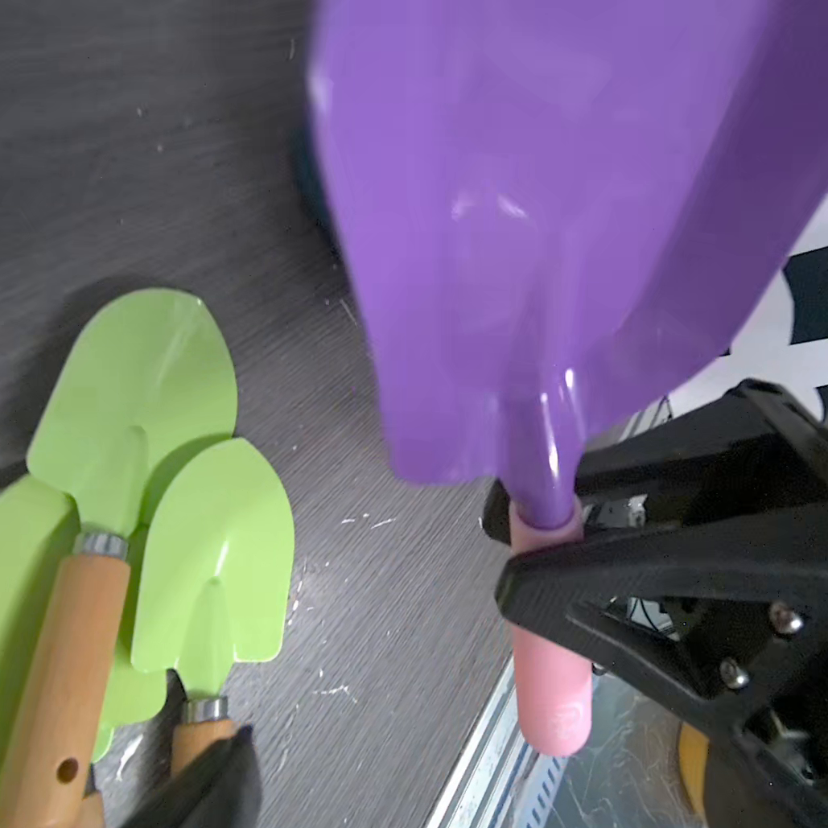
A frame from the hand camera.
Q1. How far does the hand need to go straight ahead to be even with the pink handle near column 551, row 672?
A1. approx. 38 millimeters

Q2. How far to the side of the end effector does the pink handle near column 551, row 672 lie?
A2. right by 21 millimeters

